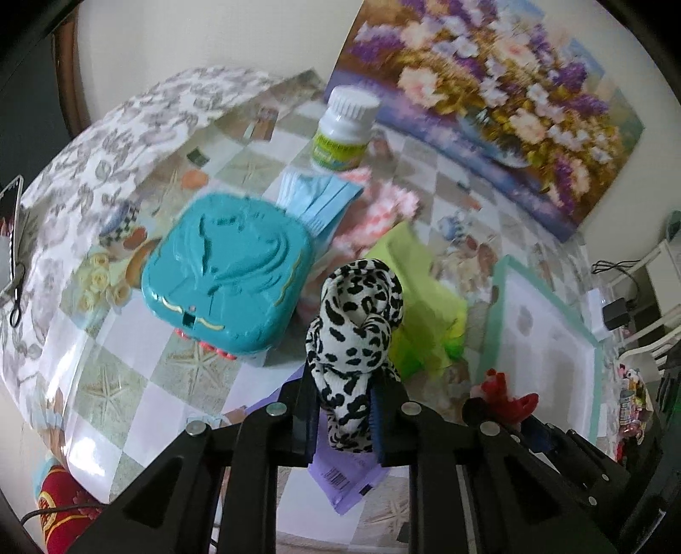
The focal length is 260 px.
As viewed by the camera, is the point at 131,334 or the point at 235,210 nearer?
the point at 235,210

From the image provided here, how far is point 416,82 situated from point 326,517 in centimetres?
56.7

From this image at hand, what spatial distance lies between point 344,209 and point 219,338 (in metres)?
0.155

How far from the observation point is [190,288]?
0.349 feet

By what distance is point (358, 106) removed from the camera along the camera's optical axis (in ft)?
0.655

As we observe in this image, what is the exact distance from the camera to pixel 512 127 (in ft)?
1.042

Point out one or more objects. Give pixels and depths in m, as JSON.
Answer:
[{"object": "purple packet", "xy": [345, 477], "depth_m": 0.141}, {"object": "white pill bottle", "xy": [345, 128], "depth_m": 0.223}, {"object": "blue face mask", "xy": [319, 200], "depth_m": 0.212}, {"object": "teal plastic case", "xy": [230, 273], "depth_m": 0.113}, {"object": "leopard-print fabric scrunchie", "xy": [356, 337], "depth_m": 0.088}, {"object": "toy", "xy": [505, 394], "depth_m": 0.130}]

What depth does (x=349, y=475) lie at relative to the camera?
143 millimetres

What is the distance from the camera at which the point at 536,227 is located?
399 mm

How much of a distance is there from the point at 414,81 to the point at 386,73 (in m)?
0.049

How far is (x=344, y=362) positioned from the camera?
90 mm

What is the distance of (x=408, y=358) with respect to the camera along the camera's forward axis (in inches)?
6.78

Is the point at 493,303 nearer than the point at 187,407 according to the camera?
No

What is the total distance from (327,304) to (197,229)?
0.080 m

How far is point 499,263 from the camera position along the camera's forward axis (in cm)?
27.7

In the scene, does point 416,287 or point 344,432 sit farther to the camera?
point 416,287

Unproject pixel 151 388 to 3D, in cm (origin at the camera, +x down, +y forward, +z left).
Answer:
(7.1, 14.9, 14.1)

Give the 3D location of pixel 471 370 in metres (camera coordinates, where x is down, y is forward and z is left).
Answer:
(0.077, 0.228, -0.132)
